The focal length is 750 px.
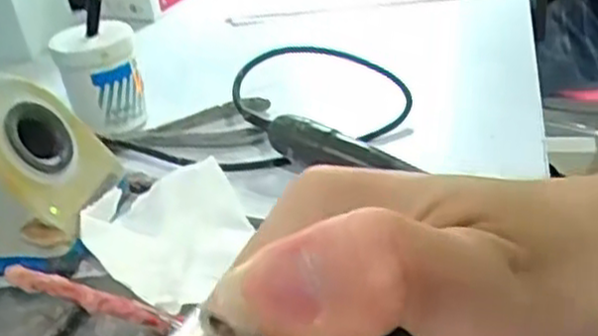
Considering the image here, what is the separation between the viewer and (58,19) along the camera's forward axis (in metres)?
0.752

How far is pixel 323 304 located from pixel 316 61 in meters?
0.446

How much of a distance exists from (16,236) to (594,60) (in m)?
1.052

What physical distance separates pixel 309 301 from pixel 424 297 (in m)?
0.020

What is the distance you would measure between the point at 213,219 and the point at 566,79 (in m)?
1.001

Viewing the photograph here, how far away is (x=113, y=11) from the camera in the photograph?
79.8 cm

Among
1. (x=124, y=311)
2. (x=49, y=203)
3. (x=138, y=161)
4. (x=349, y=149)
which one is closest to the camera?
(x=124, y=311)

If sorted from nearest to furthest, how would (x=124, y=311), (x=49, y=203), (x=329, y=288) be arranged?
(x=329, y=288), (x=124, y=311), (x=49, y=203)

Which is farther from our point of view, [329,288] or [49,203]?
[49,203]

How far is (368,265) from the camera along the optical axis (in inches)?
4.95

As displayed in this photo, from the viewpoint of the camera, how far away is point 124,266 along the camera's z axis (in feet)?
1.296

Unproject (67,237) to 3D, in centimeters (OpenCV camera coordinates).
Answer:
(-12.0, 3.7, 40.4)

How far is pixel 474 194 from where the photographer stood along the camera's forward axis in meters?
0.154

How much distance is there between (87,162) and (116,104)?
108 millimetres

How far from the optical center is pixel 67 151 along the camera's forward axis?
0.432 m

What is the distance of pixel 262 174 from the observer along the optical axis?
480mm

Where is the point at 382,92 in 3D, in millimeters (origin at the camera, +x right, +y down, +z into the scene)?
(61, -55, 549)

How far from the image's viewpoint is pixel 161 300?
37.0cm

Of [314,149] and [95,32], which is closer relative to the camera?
[314,149]

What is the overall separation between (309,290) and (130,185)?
362mm

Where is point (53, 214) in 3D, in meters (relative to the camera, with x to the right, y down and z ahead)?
(-0.127, 0.024, 0.402)

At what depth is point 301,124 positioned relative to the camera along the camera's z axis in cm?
46.8

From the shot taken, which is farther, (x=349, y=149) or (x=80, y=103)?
(x=80, y=103)
